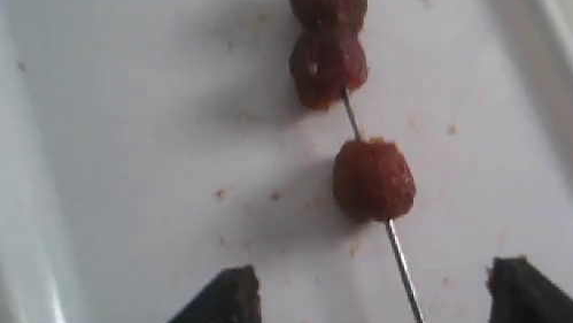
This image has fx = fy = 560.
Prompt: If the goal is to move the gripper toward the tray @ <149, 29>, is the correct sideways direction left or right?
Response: left

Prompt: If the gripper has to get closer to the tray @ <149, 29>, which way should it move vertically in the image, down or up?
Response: up

